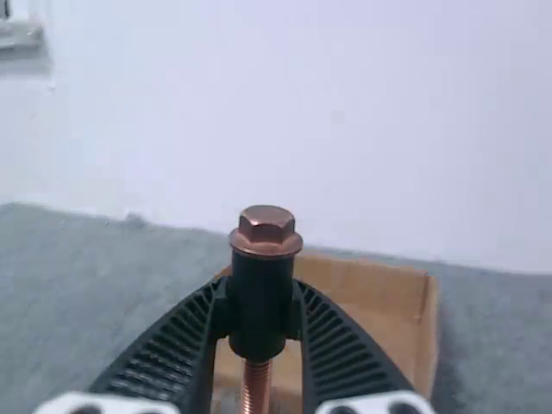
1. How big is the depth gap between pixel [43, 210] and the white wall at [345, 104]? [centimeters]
21.4cm
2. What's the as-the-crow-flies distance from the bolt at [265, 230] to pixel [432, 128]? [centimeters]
33.3cm
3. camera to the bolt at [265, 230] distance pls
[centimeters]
10.7cm
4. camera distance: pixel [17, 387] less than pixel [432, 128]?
yep
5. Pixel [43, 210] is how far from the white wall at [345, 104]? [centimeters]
51.3cm
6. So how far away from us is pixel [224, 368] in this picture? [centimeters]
25.6cm
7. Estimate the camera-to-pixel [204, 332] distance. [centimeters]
9.7cm
